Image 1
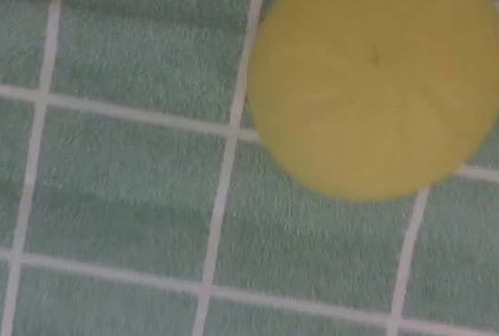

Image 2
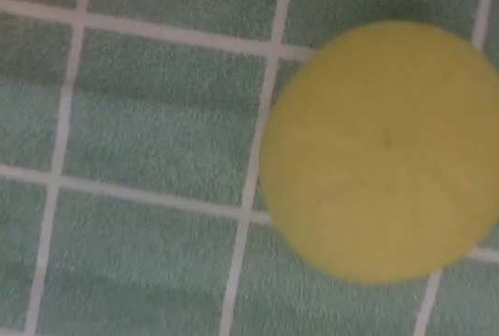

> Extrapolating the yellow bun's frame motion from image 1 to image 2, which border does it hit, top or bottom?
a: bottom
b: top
a
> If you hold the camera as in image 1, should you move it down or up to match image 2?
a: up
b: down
a
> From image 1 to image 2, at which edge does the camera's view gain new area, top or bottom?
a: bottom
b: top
b
